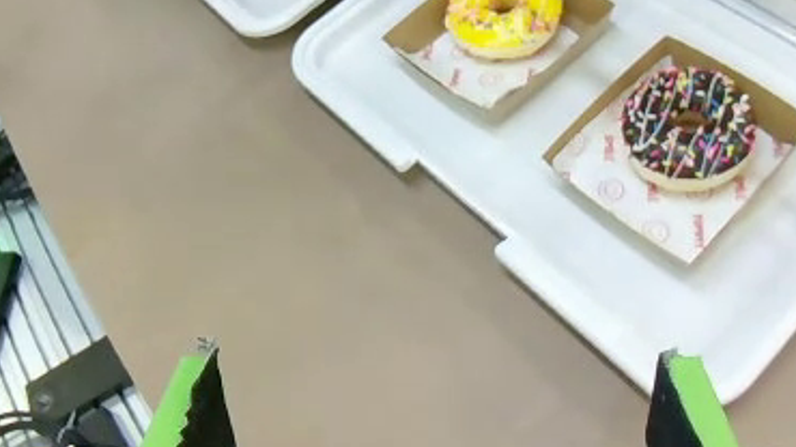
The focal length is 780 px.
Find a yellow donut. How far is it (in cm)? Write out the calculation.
Pixel: (506, 9)
Endpoints: (448, 11), (560, 11)
Span in the image = 560 - 448 = 112 px
Physical span ≈ 9.0 cm
Depth = focal length × physical span / span in the image = 780 × 9.0 / 112 = 62.7 cm
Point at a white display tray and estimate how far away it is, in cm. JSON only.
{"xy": [730, 310], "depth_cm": 44.7}
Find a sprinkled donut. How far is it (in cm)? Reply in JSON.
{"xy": [687, 117], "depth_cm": 49.9}
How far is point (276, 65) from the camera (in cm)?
69.6
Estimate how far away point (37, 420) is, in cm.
68.7
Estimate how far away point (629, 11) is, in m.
0.604
